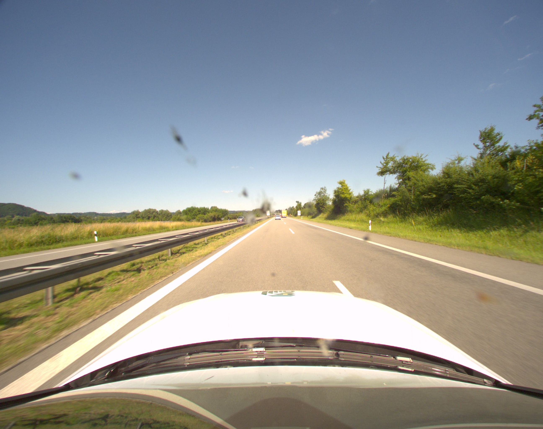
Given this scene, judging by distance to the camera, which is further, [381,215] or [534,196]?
[381,215]

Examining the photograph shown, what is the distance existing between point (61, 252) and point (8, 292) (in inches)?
489

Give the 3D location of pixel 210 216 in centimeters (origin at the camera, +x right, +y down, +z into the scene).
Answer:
(-2539, 143, 7932)

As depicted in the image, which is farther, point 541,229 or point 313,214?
point 313,214

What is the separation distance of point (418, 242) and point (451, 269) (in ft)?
17.9

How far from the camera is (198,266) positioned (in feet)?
20.2

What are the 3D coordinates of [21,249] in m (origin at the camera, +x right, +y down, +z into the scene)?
(-19.32, 2.73, 15.49)

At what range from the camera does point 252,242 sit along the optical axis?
36.8ft

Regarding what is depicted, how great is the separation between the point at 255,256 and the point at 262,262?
0.91 metres

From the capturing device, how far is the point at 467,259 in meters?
6.47

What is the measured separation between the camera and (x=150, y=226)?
32.7m

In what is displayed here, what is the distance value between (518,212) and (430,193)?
7.06 m

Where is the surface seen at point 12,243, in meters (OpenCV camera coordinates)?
(-20.24, 2.31, 15.65)

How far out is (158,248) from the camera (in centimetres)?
640

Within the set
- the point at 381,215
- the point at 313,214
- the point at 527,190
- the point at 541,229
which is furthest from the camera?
the point at 313,214

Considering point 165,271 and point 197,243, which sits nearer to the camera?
point 165,271

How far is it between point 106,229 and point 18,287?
1069 inches

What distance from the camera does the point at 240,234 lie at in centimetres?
1625

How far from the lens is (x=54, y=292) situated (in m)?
3.69

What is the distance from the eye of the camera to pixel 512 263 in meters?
5.83

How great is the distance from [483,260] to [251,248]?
8.10m

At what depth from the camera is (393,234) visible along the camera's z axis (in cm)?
1348

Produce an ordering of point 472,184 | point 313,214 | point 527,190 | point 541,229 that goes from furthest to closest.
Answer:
point 313,214
point 472,184
point 527,190
point 541,229
